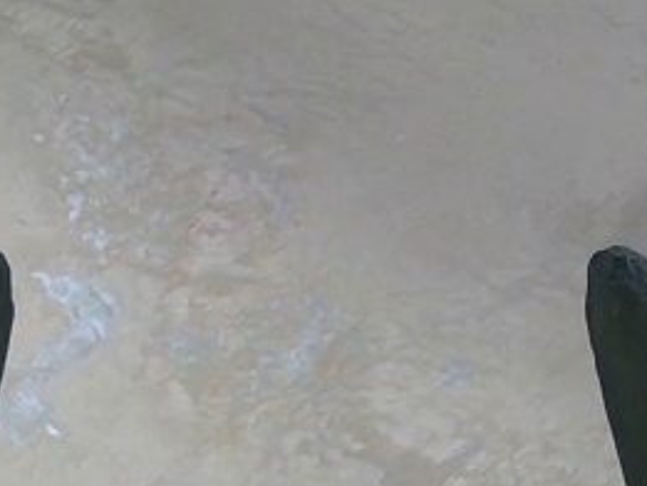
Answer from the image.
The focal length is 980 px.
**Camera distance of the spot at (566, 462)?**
36 centimeters

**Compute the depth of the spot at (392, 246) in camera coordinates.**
36 centimeters

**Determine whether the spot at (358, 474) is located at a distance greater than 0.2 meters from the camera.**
yes

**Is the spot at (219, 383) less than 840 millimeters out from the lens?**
yes

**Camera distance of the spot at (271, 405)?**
35 centimeters

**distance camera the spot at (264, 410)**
35 centimeters

